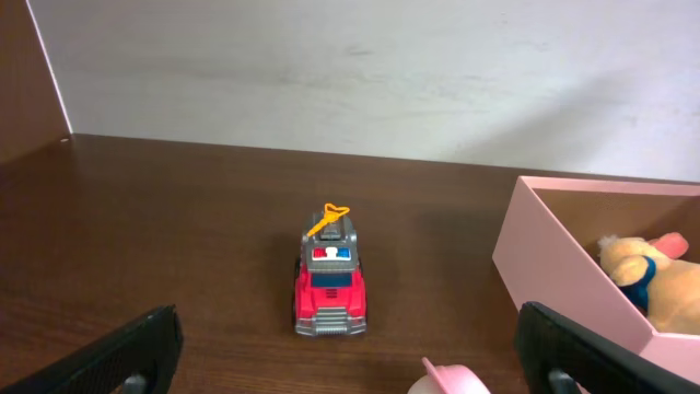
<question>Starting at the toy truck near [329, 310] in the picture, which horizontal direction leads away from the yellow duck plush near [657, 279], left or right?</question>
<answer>left</answer>
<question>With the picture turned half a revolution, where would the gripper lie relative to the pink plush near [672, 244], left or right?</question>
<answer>right</answer>
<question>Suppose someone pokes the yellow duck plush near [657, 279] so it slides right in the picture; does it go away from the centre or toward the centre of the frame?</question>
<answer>away from the centre</answer>
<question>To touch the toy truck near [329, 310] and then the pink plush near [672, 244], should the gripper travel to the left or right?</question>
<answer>right</answer>
